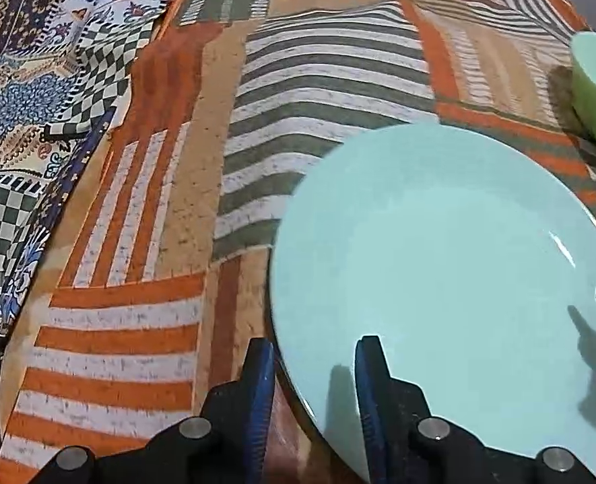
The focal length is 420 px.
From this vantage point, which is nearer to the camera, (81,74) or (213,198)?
(213,198)

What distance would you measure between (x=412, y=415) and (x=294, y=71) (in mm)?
201

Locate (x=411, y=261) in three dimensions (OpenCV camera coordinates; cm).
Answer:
(4.3, 0.7, 15.4)

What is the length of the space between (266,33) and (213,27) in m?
0.114

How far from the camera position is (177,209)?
0.205 meters

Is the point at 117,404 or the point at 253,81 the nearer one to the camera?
the point at 117,404

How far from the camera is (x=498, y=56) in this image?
269 mm

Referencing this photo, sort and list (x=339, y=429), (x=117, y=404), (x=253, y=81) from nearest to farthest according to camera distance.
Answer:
1. (x=339, y=429)
2. (x=117, y=404)
3. (x=253, y=81)

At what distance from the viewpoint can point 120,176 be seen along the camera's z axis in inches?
9.61

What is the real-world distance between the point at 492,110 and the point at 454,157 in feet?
0.300

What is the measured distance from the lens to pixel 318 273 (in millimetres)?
143

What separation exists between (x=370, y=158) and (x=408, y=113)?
7.3 cm

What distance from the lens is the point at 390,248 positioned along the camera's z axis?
154mm

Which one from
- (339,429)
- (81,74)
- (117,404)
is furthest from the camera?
(81,74)

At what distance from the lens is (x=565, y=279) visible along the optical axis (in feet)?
0.536

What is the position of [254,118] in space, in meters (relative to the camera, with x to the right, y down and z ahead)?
(-0.024, -0.066, 0.214)

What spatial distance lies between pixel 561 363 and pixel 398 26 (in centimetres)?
24.3

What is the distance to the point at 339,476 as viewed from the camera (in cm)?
12.0

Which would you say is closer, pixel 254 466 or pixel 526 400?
pixel 254 466

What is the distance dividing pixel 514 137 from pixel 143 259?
225 mm

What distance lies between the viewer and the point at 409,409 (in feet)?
0.276

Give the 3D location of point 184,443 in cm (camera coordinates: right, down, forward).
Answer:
(-2.3, 4.0, 7.3)

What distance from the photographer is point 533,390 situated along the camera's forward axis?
13.3 centimetres
